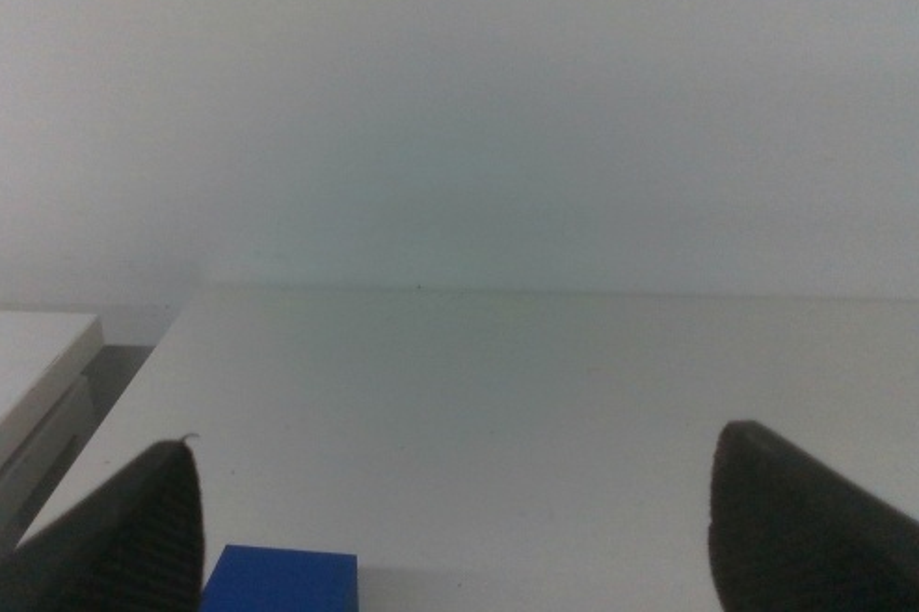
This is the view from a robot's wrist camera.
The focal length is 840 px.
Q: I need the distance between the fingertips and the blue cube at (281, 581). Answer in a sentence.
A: The straight-line distance between the gripper tips and the blue cube at (281, 581) is 206 mm.
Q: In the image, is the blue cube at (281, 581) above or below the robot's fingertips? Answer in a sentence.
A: The blue cube at (281, 581) appears below the robot's fingertips in the image.
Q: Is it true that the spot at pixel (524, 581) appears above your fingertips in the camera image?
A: No.
